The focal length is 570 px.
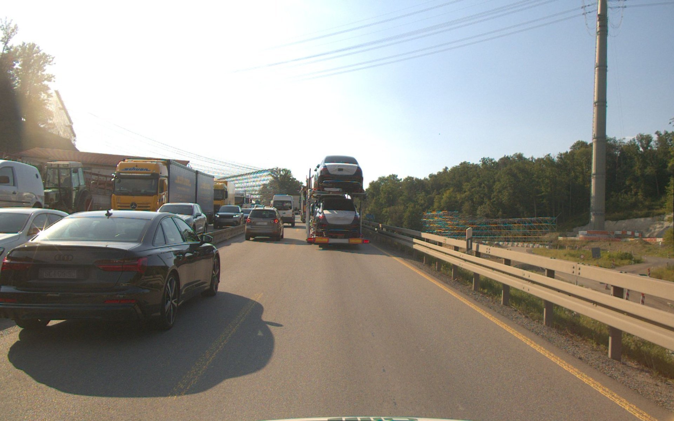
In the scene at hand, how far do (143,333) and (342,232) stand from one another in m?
18.1

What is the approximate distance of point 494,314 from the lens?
858cm

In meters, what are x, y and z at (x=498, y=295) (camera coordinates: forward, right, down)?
(11.74, 3.23, 1.74)

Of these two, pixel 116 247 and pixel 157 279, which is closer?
pixel 116 247

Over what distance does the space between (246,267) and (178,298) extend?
7.57 metres

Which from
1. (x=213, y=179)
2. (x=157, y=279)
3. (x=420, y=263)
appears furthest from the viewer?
(x=213, y=179)

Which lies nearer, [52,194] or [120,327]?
[120,327]

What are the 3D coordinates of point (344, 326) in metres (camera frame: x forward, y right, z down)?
(7.45, 0.03, 1.50)

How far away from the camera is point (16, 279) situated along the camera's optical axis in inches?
214

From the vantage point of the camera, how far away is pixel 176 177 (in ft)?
110

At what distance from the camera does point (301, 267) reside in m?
15.2

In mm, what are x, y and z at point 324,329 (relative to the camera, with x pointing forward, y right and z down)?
(7310, -230, 1501)

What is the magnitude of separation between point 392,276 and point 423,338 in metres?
6.54

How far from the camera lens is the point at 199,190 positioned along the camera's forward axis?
40717mm

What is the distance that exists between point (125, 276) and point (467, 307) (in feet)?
18.2

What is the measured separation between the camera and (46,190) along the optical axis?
19202 millimetres

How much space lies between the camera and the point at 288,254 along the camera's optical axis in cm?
1956

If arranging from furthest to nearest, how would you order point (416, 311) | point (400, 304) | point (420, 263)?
1. point (420, 263)
2. point (400, 304)
3. point (416, 311)

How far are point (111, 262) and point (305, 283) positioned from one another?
21.0 ft

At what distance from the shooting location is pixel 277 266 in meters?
15.1

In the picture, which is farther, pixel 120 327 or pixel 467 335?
pixel 467 335

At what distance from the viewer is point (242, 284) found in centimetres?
1153

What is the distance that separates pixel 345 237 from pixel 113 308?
62.8 ft
